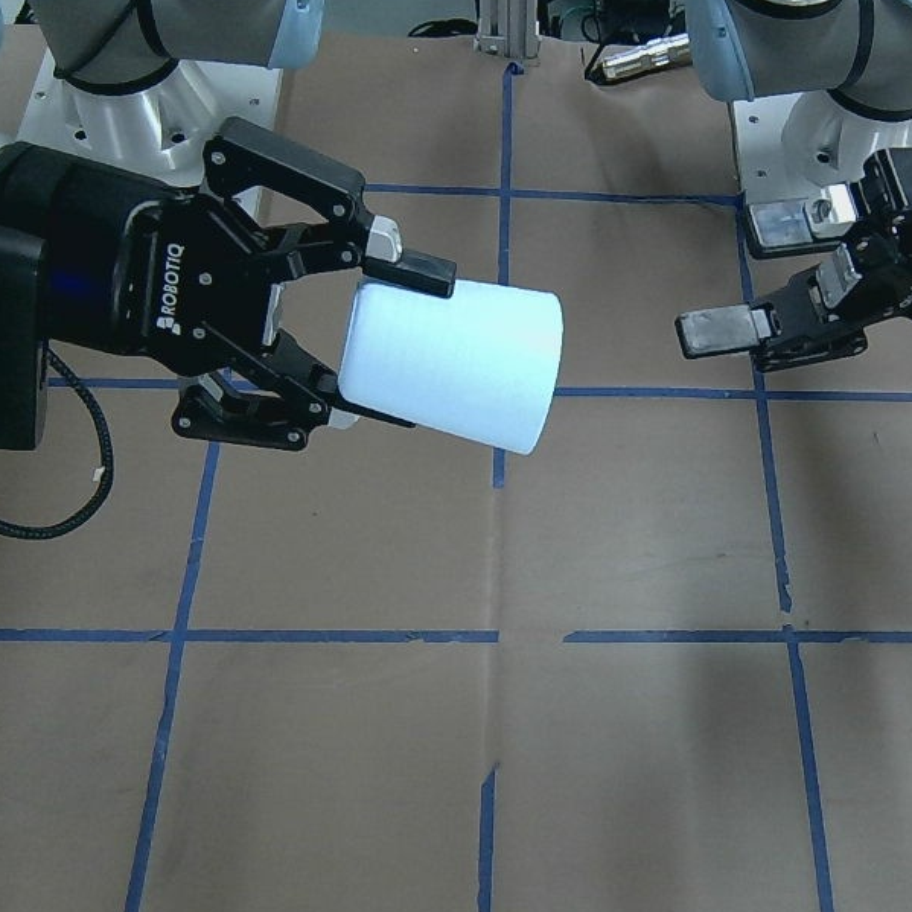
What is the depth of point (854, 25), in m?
0.93
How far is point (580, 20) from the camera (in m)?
2.21
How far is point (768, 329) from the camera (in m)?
0.51
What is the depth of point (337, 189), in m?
0.42
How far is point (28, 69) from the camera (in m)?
1.14
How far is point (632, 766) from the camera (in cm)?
80.5
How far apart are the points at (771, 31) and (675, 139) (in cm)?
24.5
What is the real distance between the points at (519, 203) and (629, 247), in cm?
12.6
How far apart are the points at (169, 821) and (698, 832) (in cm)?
38.5
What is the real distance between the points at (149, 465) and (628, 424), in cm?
41.7
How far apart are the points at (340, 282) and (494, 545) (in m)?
0.47
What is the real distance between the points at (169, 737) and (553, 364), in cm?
52.5
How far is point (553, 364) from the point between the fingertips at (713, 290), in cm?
7.9
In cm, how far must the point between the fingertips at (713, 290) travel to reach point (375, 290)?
14.4
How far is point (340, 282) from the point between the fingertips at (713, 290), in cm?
15.9
